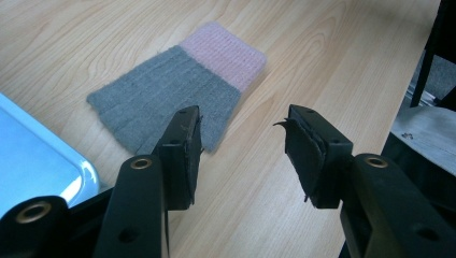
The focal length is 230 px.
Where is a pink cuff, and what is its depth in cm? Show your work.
Position in the image: (233, 60)
Edges: (195, 33), (256, 75)
Apparent size = √((256 − 195)² + (75 − 33)²) = 74 px
Real size ≈ 8.3 cm
Depth = focal length × real size ÷ apparent size = 230 × 8.3 ÷ 74 = 25.8 cm
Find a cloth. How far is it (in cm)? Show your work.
Position in the image: (201, 73)
Edges: (119, 141), (263, 55)
Apparent size = √((263 − 119)² + (141 − 55)²) = 168 px
Real size ≈ 17.3 cm
Depth = focal length × real size ÷ apparent size = 230 × 17.3 ÷ 168 = 23.7 cm
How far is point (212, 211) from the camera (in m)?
0.193
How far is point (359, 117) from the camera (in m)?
0.250
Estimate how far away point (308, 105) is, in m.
0.246
